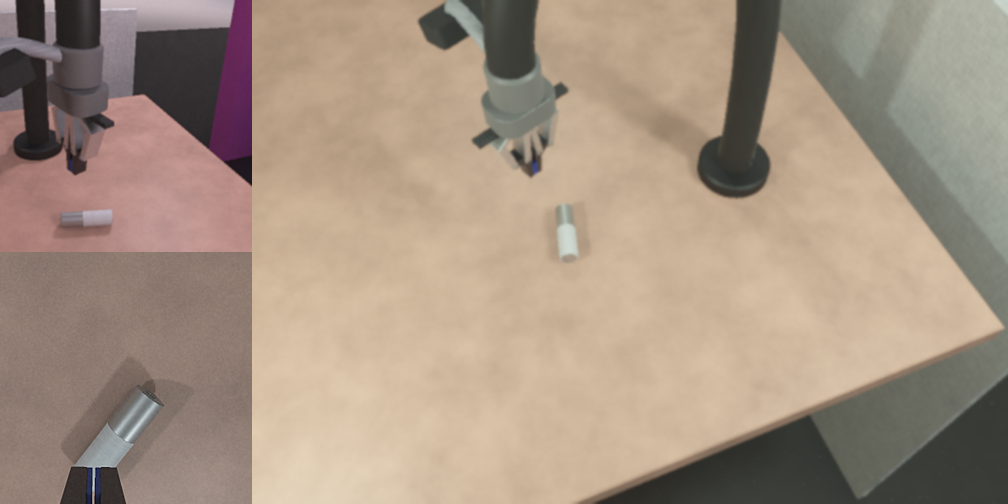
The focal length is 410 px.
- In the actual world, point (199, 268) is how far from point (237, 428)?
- My estimate is 0.11m.
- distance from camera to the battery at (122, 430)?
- 0.24m, roughly.
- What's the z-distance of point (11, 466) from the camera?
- Maybe 0.27m.
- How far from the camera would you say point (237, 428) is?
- It's about 0.28m away.
